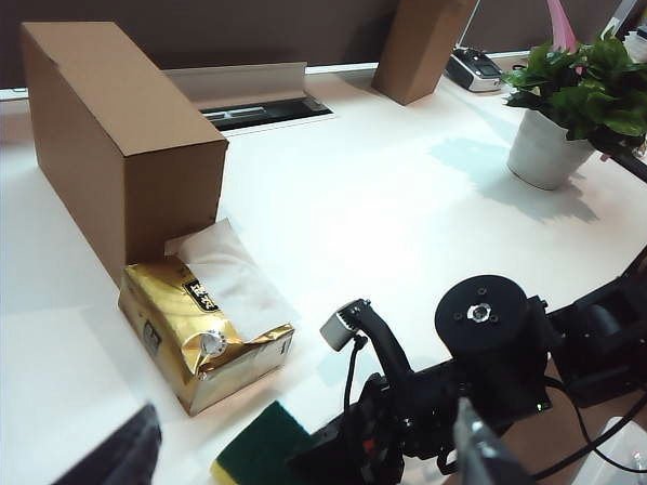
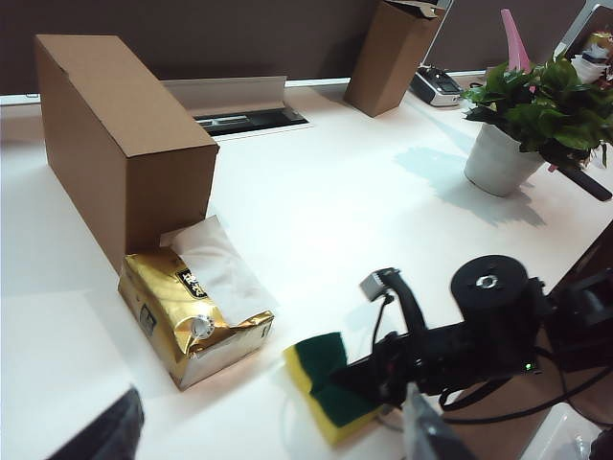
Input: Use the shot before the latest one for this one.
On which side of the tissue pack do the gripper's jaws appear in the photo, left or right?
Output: right
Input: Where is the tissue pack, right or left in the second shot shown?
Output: left
